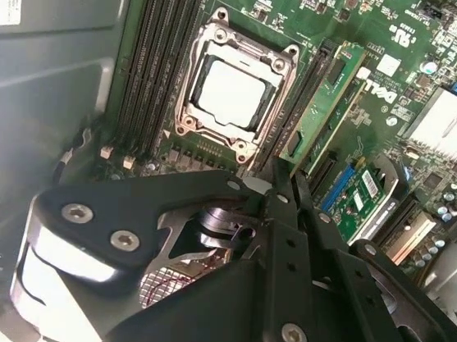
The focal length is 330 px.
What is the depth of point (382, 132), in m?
0.259
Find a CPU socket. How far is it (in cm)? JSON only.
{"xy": [238, 82], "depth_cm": 24.2}
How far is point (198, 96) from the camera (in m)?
0.254
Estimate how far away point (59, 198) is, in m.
0.076
